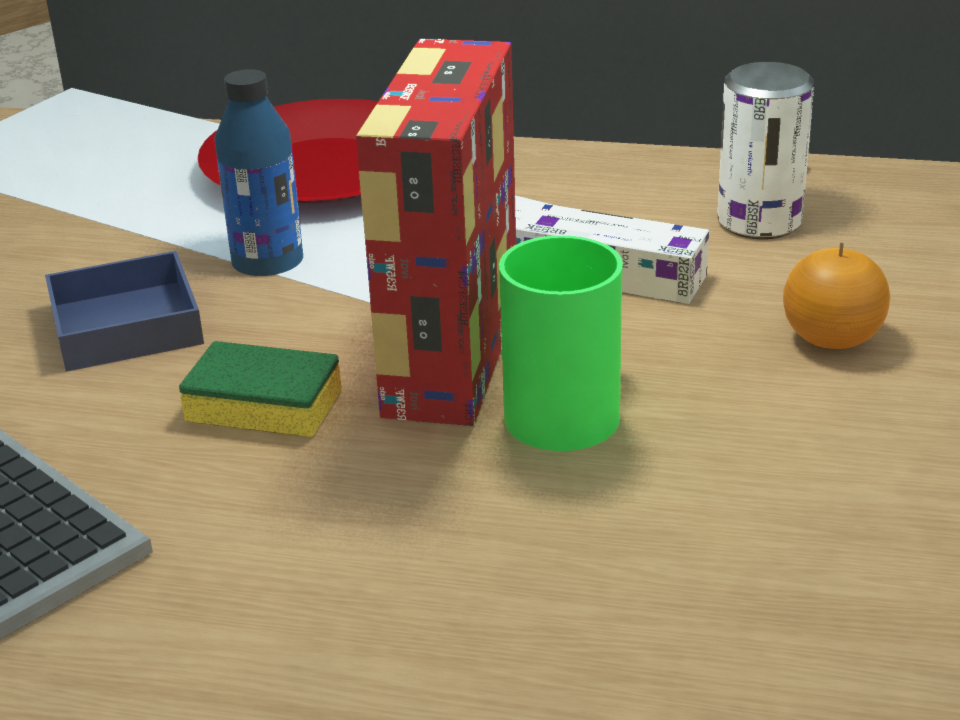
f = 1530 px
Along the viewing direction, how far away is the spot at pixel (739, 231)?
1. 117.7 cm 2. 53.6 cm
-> 1.
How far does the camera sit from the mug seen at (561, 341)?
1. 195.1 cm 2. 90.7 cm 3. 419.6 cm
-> 2.
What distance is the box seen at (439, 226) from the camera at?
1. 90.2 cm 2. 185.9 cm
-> 1.
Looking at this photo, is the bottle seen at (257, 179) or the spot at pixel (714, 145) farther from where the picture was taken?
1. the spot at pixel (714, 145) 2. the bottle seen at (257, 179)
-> 1.
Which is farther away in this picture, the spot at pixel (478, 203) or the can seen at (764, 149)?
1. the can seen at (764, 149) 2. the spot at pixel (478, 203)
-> 1.
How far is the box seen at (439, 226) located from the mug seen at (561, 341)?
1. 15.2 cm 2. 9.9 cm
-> 2.
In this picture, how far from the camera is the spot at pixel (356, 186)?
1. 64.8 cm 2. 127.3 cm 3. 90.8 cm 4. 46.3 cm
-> 2.
